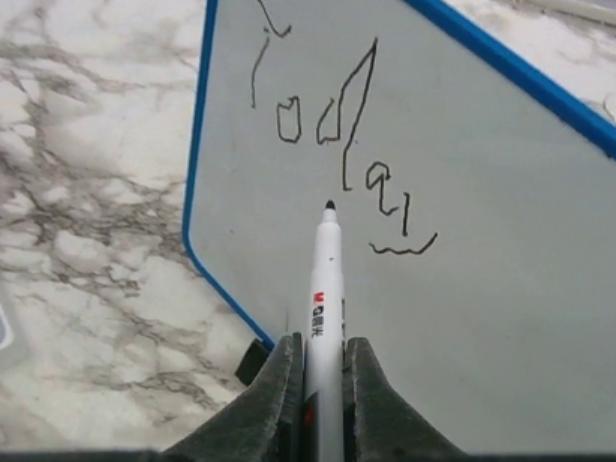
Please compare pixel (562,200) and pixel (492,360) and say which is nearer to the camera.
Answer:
pixel (562,200)
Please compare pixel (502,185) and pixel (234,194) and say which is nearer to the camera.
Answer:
pixel (502,185)
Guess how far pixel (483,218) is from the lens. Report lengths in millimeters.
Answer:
189
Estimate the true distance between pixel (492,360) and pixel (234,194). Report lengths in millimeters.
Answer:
146
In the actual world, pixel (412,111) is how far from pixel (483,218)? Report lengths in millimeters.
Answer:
42
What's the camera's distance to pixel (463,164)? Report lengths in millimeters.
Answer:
187
